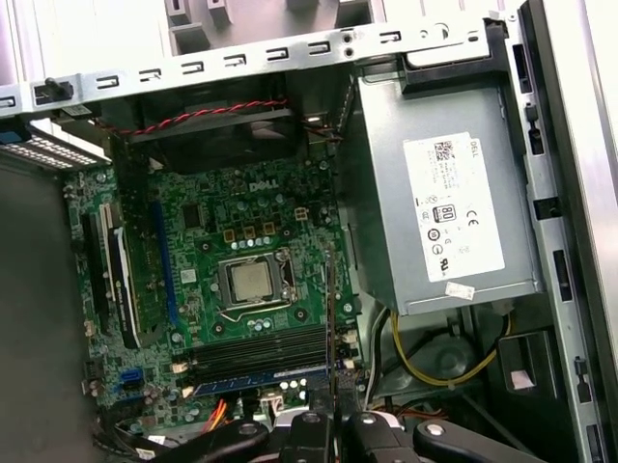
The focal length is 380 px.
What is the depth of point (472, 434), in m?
0.101
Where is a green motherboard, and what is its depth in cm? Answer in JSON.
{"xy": [233, 251], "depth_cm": 34.7}
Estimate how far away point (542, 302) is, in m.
0.219
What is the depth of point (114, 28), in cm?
36.7
